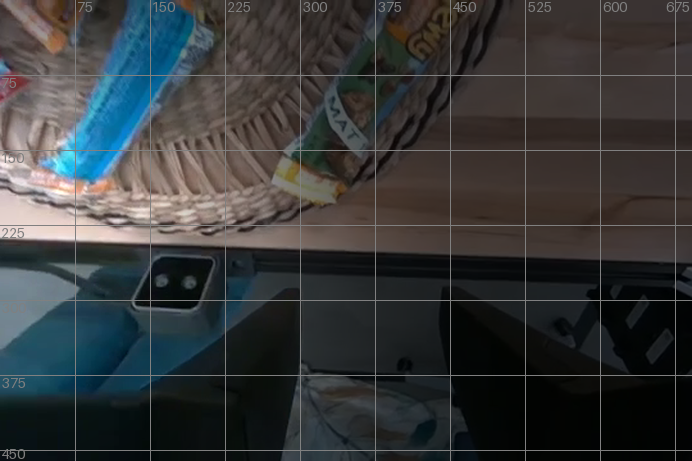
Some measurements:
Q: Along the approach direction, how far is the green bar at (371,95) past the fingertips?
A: 3.7 in
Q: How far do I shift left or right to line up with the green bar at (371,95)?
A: 0.3 in to the right
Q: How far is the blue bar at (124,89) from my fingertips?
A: 5.9 in
